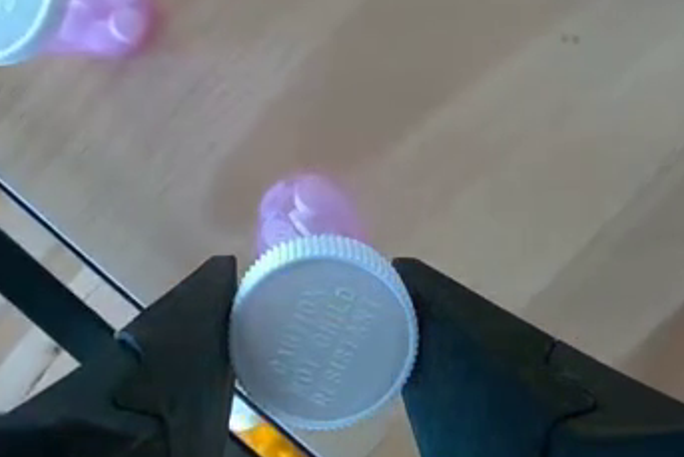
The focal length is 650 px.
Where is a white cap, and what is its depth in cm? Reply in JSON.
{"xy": [322, 314], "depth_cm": 8.8}
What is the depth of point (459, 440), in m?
0.079
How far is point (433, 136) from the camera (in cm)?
15.5
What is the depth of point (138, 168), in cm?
16.5
